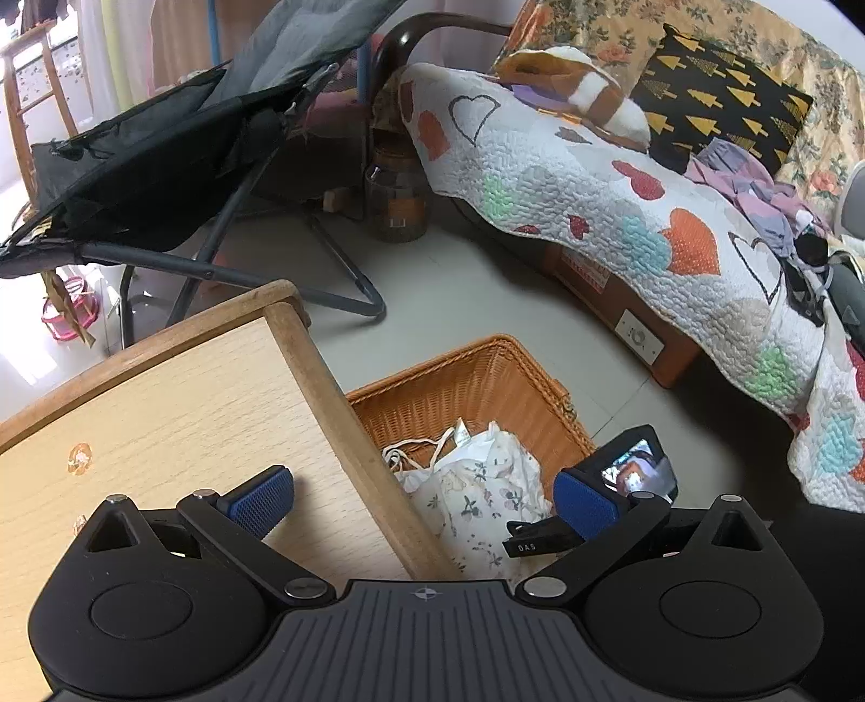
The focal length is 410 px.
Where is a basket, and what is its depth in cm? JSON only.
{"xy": [485, 381], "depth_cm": 63.7}
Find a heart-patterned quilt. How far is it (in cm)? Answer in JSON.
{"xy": [536, 174], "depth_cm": 60.2}
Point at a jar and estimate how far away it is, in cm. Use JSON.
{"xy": [398, 188], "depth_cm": 91.2}
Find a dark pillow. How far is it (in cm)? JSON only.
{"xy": [695, 91], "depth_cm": 56.9}
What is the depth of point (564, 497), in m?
0.134
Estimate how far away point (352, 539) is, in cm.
14.9
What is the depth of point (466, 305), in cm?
89.4
